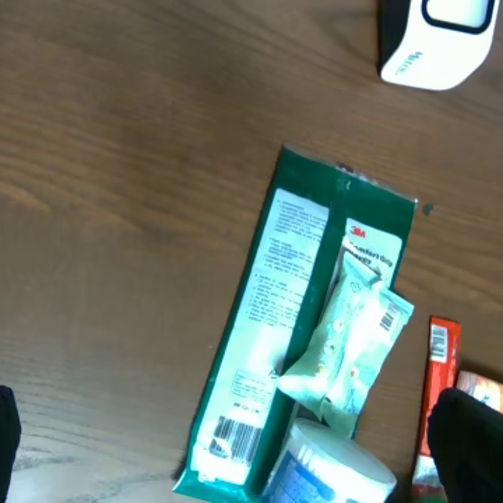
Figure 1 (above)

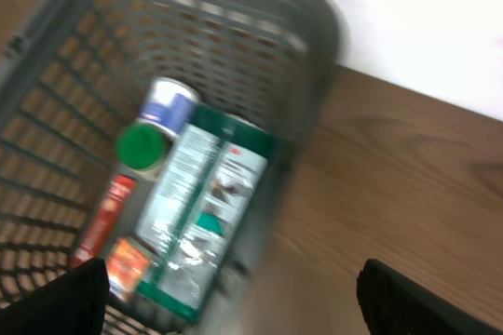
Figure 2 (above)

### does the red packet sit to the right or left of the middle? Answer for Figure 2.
Left

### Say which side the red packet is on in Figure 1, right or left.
Right

